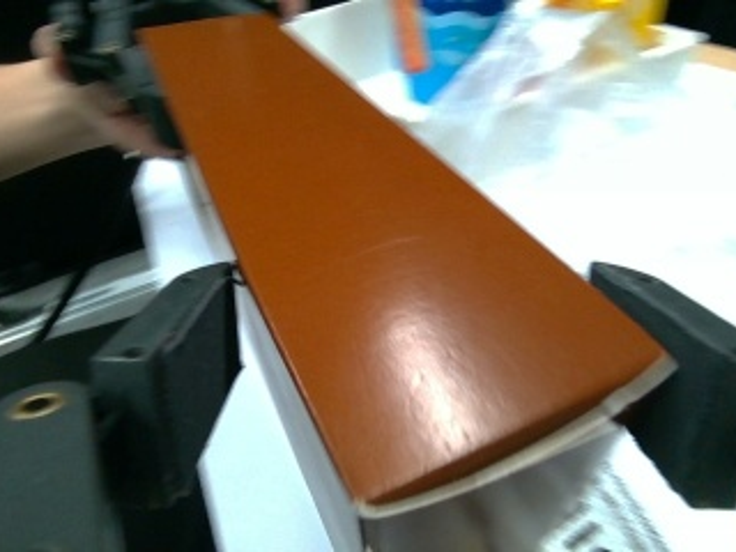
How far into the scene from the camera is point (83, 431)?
0.06 m

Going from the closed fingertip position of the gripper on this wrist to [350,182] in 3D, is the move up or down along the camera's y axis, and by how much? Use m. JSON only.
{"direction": "up", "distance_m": 0.029}

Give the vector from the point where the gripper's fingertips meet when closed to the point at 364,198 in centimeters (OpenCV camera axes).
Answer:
(-0.9, -2.4, 0.4)

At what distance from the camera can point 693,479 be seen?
0.07m

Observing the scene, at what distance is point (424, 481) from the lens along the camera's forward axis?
2.81 inches

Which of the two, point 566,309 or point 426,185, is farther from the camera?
point 426,185

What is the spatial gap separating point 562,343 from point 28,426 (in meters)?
0.07

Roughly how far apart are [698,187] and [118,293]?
1.28m

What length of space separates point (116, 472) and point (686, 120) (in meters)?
0.26

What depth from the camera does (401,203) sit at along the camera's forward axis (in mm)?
115

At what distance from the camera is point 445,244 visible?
10.5 cm

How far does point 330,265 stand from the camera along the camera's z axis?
10.1 centimetres

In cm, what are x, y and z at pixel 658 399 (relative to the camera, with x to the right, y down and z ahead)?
(4.5, 1.9, 7.7)

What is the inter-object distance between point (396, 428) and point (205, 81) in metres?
0.13

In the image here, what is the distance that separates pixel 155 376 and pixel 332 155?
0.08m

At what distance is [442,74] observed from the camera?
1.408 ft

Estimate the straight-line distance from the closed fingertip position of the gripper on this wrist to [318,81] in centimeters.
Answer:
8.6

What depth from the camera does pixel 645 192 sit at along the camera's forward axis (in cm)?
25.6

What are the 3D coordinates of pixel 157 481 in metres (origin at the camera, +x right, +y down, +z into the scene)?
(-0.031, 0.030, 0.073)

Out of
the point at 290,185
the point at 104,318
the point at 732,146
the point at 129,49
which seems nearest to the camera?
the point at 290,185

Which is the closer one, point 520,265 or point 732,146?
point 520,265

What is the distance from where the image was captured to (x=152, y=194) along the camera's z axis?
413 mm

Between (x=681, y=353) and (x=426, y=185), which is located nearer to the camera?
(x=681, y=353)

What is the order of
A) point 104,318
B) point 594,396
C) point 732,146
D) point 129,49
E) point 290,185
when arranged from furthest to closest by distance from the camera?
point 104,318 > point 732,146 > point 129,49 > point 290,185 > point 594,396

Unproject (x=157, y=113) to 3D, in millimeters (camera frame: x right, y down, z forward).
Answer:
(-74, -57, 175)

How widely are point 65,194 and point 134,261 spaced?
23.3cm

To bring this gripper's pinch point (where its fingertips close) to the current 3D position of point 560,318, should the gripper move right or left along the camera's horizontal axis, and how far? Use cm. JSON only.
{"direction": "right", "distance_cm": 2.0}
